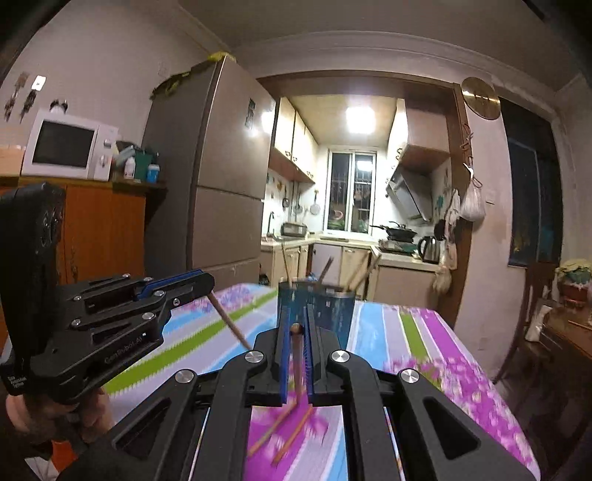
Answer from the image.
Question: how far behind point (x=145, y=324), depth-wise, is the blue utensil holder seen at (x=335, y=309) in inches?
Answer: 11.6 inches

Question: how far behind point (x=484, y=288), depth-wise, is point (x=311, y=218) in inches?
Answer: 98.2 inches

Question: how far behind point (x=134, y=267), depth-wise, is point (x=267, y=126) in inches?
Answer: 15.7 inches

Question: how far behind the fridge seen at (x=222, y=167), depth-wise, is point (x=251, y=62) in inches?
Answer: 17.9 inches

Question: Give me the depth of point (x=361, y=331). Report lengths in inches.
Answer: 21.1 inches

